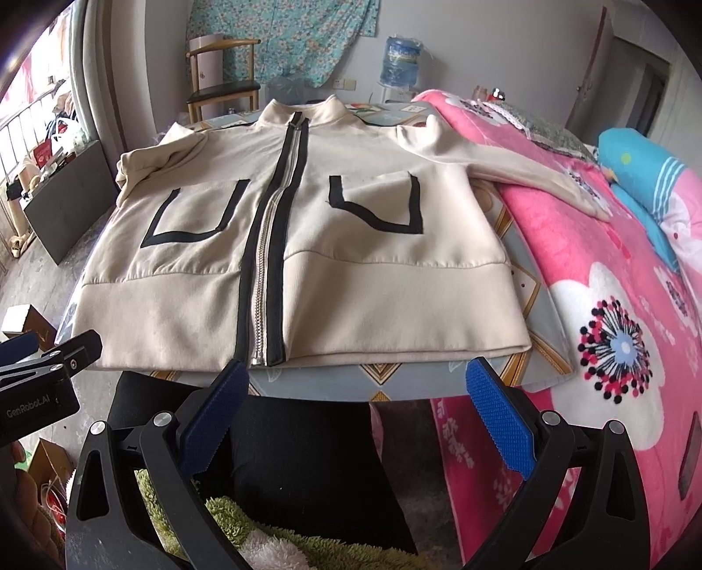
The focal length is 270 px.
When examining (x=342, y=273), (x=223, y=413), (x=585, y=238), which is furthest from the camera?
(x=585, y=238)

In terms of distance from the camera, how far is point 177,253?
249mm

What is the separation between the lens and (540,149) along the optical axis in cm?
65.0

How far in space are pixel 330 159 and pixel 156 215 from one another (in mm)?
263

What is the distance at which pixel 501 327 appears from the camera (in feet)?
0.815

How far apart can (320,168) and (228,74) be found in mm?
1862

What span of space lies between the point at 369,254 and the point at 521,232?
1.008 ft

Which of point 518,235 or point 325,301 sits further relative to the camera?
point 518,235

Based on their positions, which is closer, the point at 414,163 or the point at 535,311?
the point at 535,311

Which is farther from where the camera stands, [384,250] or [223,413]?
[384,250]

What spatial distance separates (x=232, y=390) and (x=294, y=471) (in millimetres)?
193

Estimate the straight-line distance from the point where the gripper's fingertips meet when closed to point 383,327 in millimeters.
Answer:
112

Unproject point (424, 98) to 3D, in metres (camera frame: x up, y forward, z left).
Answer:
(0.685, 0.778, -0.244)

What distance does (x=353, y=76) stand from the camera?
60.79 inches

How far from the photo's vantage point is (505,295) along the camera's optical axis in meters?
0.266

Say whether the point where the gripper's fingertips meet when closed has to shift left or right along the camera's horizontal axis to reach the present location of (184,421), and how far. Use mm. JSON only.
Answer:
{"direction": "left", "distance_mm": 54}

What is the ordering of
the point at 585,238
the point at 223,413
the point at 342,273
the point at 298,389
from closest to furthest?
the point at 223,413, the point at 298,389, the point at 342,273, the point at 585,238

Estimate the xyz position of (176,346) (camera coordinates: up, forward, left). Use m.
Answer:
(-0.052, 0.200, 0.161)

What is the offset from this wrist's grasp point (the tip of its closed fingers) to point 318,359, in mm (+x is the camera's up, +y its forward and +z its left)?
(-24, 93, 34)

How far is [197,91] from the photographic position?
3.537 ft

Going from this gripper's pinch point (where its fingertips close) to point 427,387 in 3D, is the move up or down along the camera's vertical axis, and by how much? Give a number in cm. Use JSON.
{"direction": "down", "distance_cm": 5.2}

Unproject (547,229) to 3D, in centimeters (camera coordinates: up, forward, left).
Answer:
(9.8, 36.2, -31.7)

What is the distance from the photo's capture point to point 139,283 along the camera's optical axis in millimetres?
224

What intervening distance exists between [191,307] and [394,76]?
1.950 meters

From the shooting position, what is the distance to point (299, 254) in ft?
0.836

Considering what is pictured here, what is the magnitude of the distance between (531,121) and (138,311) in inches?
46.33

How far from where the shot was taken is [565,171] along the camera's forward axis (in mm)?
616
